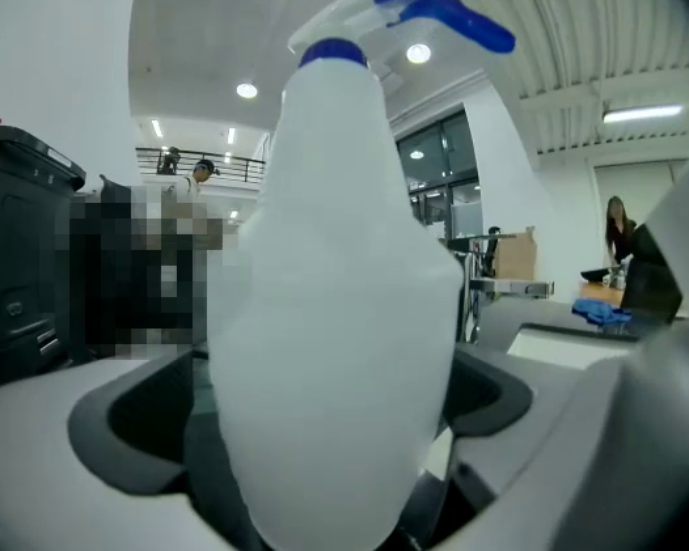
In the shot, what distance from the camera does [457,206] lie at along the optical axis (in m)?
4.329

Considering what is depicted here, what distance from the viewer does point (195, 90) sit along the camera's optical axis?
2985 mm

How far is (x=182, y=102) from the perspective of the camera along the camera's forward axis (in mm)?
3135

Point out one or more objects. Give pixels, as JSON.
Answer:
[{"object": "spray bottle", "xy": [335, 300]}]

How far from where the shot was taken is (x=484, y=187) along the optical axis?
137.57 inches

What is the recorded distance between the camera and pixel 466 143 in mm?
3832

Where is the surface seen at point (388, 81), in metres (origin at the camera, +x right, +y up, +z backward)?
(1.245, 4.744, -3.570)

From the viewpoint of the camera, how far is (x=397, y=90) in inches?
155.50

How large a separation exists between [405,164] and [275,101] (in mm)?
4198

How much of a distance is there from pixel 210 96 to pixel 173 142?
2.424 meters

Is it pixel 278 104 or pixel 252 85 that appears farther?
pixel 278 104

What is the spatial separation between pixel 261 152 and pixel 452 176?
578.3 centimetres

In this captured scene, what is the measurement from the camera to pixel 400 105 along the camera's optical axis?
13.447ft

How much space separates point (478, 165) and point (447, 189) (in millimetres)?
1023

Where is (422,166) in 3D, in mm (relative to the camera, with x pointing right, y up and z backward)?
(2232, 2957, -4884)

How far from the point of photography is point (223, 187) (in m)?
4.324

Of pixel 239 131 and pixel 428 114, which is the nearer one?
pixel 428 114
